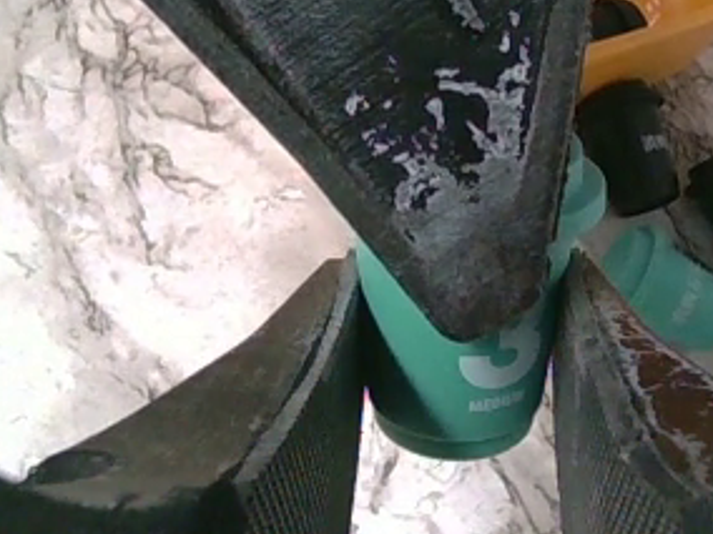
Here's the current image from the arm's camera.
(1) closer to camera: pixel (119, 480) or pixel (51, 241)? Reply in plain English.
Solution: Pixel (119, 480) sits closer.
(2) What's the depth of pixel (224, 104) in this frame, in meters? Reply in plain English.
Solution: 0.356m from the camera.
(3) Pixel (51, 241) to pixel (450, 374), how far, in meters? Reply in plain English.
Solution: Around 0.226m.
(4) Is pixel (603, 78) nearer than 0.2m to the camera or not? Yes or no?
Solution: no
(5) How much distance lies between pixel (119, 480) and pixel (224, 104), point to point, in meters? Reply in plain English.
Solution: ~0.290m
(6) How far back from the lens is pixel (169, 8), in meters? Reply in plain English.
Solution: 0.095m, roughly.
